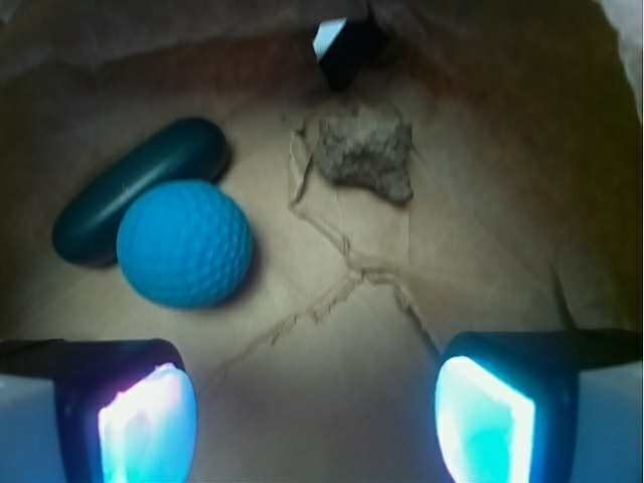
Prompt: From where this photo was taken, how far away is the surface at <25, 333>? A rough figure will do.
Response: Depth: 115 mm.

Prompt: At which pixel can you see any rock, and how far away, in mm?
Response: <364, 151>, 113 mm

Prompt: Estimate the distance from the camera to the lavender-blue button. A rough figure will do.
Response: This photo doesn't show any lavender-blue button.

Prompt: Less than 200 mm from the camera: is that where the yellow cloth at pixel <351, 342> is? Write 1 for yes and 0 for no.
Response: I can't see the yellow cloth here.

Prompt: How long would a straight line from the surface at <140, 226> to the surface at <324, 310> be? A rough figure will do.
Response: That's roughly 68 mm.

